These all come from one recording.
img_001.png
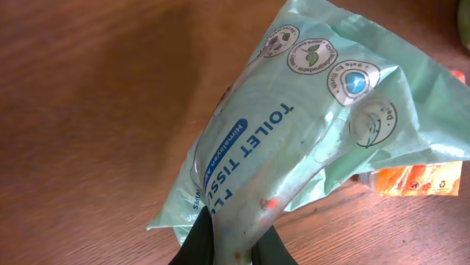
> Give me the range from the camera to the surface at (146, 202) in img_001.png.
160 millimetres.
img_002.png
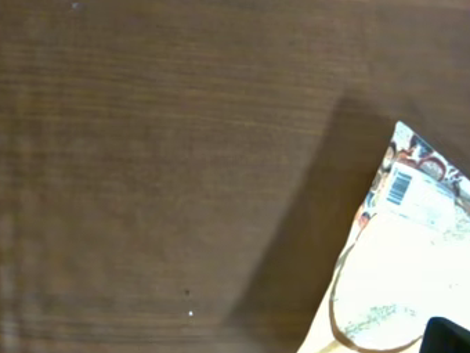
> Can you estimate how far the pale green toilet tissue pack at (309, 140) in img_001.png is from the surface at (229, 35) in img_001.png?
111 millimetres.
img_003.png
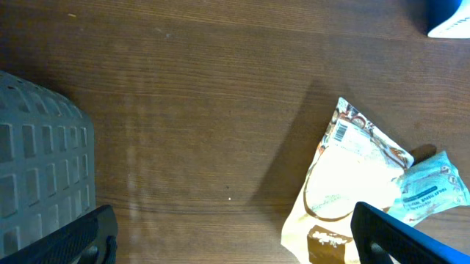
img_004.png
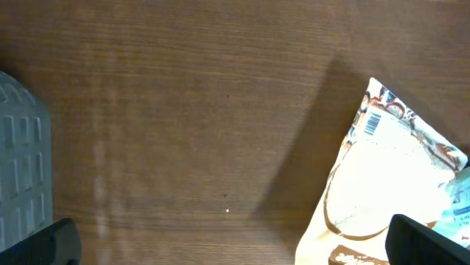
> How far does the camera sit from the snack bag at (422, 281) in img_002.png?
331 millimetres.
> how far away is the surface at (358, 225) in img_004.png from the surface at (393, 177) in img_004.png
60 millimetres.
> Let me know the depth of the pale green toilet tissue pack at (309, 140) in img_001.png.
65 millimetres.
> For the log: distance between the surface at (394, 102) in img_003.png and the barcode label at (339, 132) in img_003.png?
114 millimetres.
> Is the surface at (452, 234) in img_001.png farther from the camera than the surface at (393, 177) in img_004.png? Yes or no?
No.
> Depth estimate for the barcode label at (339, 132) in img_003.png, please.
320 millimetres.
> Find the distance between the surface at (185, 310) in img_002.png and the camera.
335 millimetres.
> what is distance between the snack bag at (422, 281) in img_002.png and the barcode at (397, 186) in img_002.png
71 millimetres.
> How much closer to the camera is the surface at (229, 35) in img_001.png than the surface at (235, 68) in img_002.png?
190 millimetres.
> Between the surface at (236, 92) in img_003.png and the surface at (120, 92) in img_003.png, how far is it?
159 millimetres.
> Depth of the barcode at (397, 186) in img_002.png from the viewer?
331 millimetres.
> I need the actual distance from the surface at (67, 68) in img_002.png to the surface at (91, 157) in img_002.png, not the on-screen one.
67 millimetres.
